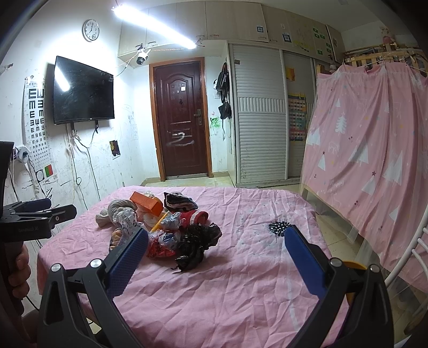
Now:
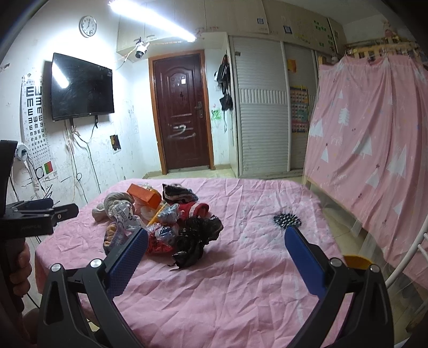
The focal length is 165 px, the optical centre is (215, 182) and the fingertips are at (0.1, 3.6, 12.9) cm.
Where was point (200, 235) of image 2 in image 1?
[201, 240]
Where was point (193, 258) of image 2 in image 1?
[194, 262]
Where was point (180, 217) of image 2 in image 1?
[182, 224]
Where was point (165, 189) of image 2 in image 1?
[167, 197]
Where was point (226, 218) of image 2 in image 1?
[224, 226]
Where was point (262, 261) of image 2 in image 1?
[257, 265]
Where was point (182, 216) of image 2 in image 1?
[183, 224]
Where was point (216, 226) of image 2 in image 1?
[215, 233]
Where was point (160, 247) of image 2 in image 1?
[163, 251]
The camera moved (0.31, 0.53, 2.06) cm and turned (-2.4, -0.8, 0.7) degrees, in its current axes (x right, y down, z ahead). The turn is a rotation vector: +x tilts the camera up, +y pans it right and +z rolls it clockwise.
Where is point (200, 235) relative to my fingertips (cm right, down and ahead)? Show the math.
Match in image 1: (201, 240)
Lens distortion: small
Corrected for the turn = (201, 240) rotated by (2.4, 0.8, -0.7) degrees = (204, 232)
Shift in x = 204 - 200 = 4 px, too small to triangulate
Depth by eye ~ 20.3 cm
Right of the camera ~ -1.8 cm
Down from the camera ~ 6.7 cm
From the fingertips = (right, down, depth) - fingertips = (-1.8, 6.7, 20.3) - (0.1, 3.6, 12.9) = (-1.9, 3.1, 7.4) cm
Between the fingers? no
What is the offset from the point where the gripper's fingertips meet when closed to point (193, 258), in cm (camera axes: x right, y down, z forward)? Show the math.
Match in image 1: (194, 262)
Lens distortion: small
Corrected for the turn = (194, 262) rotated by (2.4, 0.8, -0.7) degrees = (198, 254)
Shift in x = 198 - 193 = 5 px, too small to triangulate
Depth by eye ~ 18.7 cm
Right of the camera ~ -2.7 cm
Down from the camera ~ 9.4 cm
From the fingertips = (right, down, depth) - fingertips = (-2.7, 9.4, 18.7) - (0.1, 3.6, 12.9) = (-2.8, 5.8, 5.8) cm
Between the fingers? no
